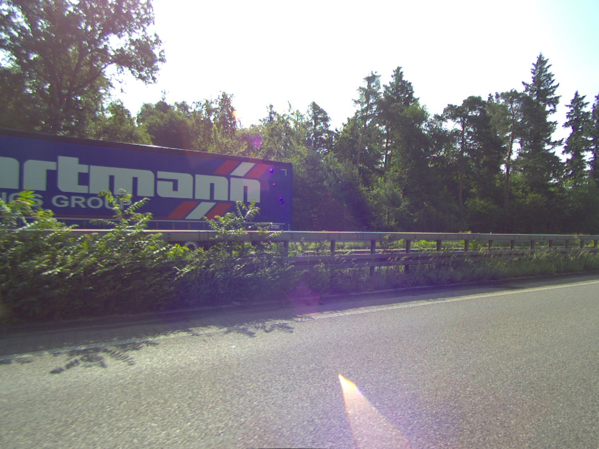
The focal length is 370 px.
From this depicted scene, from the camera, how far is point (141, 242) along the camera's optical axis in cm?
639

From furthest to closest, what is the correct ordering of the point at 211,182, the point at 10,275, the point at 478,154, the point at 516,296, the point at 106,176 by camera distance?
1. the point at 478,154
2. the point at 211,182
3. the point at 106,176
4. the point at 516,296
5. the point at 10,275

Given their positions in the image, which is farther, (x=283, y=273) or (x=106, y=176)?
(x=106, y=176)

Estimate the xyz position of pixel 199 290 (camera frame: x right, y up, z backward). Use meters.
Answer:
(-1.72, -1.08, -6.26)

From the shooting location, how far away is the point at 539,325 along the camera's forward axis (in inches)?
232

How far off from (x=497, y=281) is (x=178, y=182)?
1084 cm

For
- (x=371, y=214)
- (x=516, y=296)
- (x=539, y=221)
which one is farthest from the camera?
(x=539, y=221)

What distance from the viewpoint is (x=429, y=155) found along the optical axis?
202 feet

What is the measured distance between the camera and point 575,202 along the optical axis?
2719 inches

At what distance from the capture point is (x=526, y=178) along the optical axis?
2447 inches

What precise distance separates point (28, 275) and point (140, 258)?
158 cm

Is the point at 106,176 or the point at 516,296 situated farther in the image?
the point at 106,176

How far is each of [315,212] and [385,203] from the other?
28.0 meters

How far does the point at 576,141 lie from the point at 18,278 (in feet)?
319

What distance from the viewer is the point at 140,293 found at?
5826 millimetres

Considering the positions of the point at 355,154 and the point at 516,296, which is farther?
the point at 355,154

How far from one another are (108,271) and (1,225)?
1665 millimetres

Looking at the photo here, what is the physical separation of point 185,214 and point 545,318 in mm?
11081

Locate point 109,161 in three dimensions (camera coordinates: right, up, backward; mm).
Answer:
(-6246, 2009, -12020)

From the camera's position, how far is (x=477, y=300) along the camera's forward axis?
7.92 metres

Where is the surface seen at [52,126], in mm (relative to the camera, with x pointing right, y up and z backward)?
(-19867, 7540, -29239)

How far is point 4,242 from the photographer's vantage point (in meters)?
5.34

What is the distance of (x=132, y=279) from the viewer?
586 centimetres
